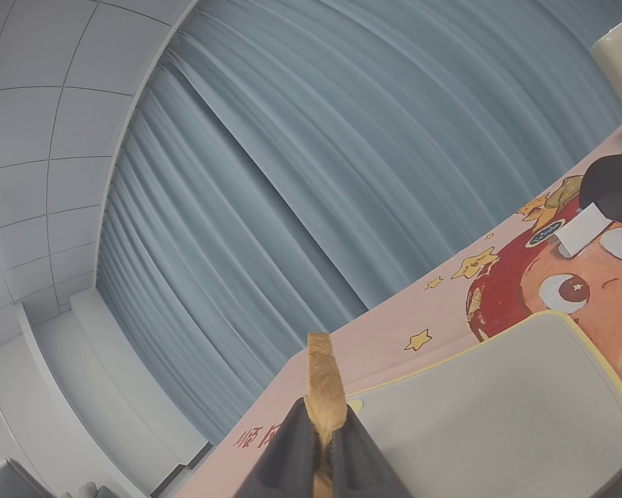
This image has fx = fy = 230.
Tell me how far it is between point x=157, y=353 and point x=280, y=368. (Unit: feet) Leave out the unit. 6.0
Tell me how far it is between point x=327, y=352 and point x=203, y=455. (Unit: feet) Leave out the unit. 12.0
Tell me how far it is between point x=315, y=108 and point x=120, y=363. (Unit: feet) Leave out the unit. 11.9
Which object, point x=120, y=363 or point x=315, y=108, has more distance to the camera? point x=120, y=363
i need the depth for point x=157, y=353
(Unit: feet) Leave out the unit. 7.1
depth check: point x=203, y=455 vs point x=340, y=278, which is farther point x=203, y=455
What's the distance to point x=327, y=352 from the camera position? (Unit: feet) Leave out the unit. 0.3
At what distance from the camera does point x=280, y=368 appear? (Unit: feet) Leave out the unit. 4.4
